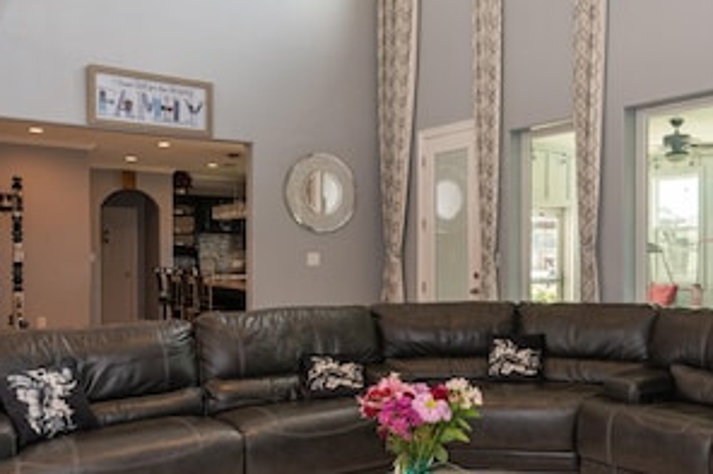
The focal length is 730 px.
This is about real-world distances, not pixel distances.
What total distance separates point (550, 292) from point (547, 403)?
1.87m

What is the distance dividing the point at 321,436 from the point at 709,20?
3.43 metres

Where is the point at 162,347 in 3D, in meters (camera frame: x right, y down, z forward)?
(-1.02, 0.62, 4.20)

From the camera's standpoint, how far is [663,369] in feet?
13.6

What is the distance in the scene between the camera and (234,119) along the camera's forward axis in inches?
262

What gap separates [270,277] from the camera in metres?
6.78

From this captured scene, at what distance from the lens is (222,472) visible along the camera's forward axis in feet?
11.5

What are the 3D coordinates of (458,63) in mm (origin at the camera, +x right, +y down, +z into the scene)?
(935, -1519, 6535)

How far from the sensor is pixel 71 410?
3637mm

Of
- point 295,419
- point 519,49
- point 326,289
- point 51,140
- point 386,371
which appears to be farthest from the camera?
point 51,140

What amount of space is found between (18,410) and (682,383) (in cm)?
337

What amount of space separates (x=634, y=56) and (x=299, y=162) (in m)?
3.20

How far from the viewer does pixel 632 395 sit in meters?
3.84

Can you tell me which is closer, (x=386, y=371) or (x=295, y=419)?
(x=295, y=419)

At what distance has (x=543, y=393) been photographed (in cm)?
421

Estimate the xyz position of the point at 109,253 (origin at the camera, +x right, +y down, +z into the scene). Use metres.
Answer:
(-3.62, 0.31, 11.92)

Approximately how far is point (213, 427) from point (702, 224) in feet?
10.9

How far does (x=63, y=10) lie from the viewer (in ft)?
19.7

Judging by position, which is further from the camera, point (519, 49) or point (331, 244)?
point (331, 244)

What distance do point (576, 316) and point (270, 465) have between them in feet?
7.45

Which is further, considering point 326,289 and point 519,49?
point 326,289

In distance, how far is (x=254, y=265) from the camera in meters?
6.72

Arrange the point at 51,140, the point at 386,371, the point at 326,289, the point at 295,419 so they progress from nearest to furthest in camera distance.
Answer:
1. the point at 295,419
2. the point at 386,371
3. the point at 326,289
4. the point at 51,140
